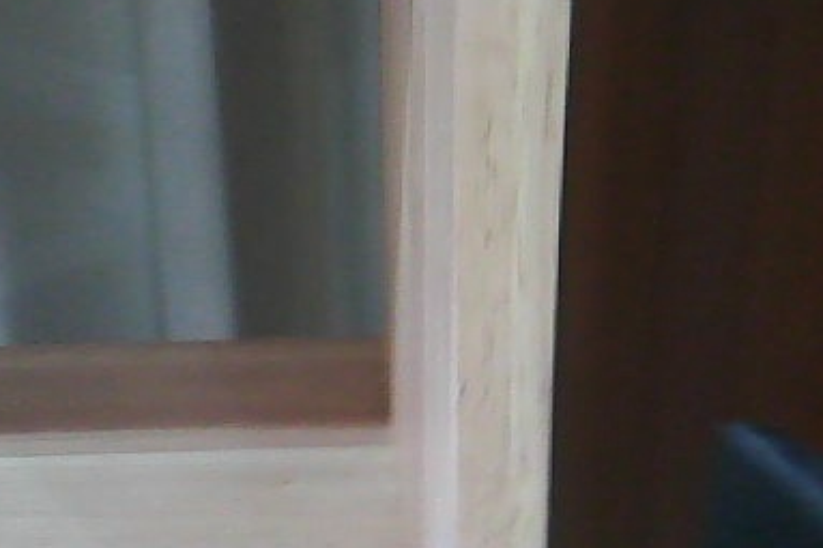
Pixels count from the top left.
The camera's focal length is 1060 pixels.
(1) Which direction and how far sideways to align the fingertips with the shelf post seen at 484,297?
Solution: 2.1 centimeters right
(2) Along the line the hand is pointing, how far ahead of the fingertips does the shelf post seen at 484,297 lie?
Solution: 4.2 centimeters
